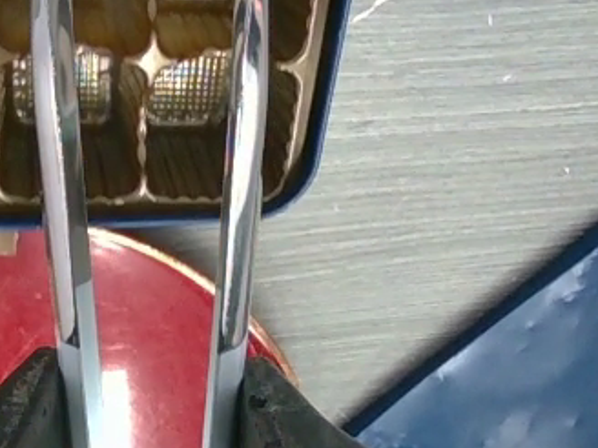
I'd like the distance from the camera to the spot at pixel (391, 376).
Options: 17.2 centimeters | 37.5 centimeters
37.5 centimeters
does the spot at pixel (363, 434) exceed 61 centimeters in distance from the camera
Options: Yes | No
No
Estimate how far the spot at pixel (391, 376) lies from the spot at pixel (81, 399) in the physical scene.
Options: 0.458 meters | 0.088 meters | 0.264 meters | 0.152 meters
0.264 meters
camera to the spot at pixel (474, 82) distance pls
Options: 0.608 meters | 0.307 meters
0.307 meters
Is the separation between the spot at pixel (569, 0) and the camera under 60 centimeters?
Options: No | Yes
Yes
